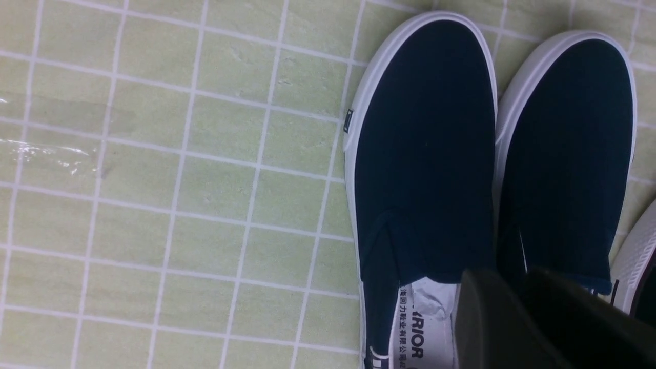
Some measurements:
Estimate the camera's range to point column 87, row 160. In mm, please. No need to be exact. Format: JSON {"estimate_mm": 297}
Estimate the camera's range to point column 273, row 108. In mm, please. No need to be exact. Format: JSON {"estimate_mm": 306}
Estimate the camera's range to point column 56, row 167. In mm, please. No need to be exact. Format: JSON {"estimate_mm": 296}
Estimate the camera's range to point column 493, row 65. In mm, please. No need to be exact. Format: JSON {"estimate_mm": 287}
